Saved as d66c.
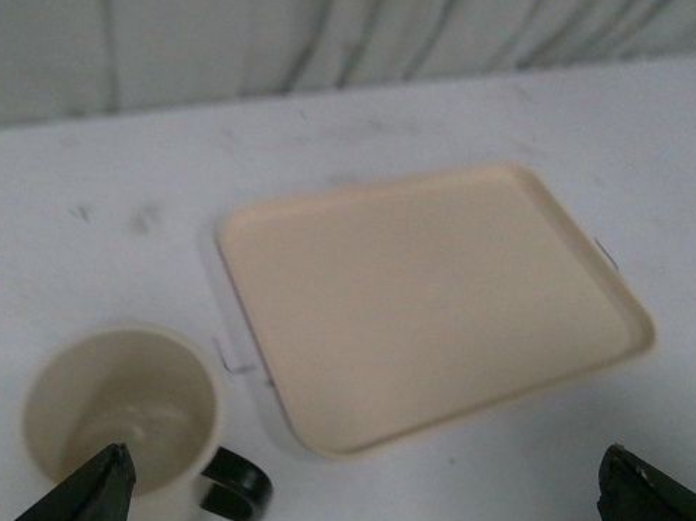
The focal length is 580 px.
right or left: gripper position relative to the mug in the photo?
right
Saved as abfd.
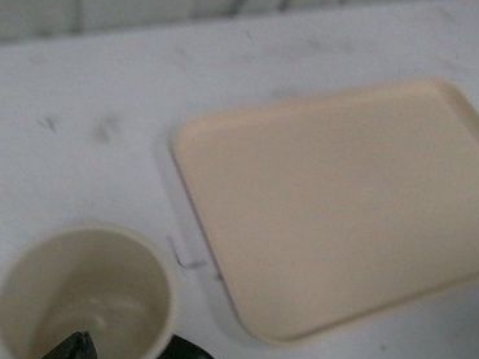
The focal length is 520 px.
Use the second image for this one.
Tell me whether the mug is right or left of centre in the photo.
left
